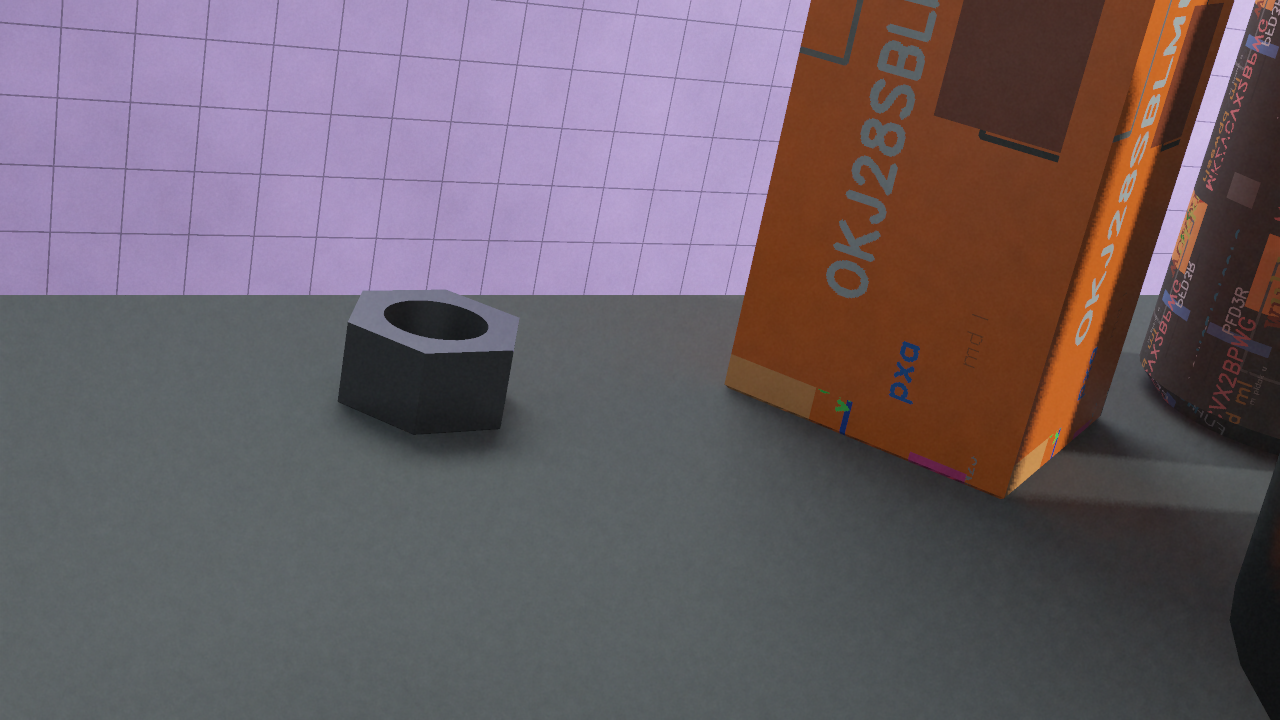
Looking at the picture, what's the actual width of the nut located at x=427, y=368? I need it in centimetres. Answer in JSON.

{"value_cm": 3.2}

